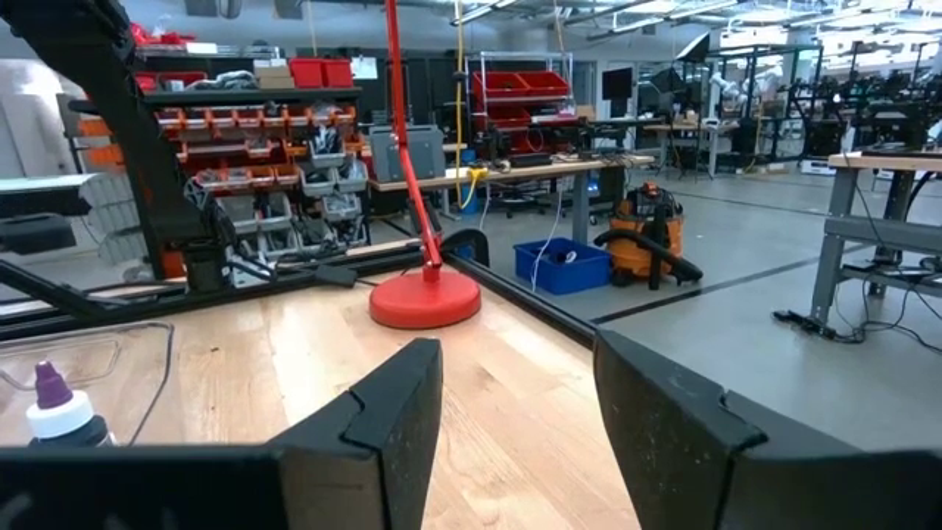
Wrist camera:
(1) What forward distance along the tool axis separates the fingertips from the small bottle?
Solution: 11.7 cm
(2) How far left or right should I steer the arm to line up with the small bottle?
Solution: left: 23.8 cm
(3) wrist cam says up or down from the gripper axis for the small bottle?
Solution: down
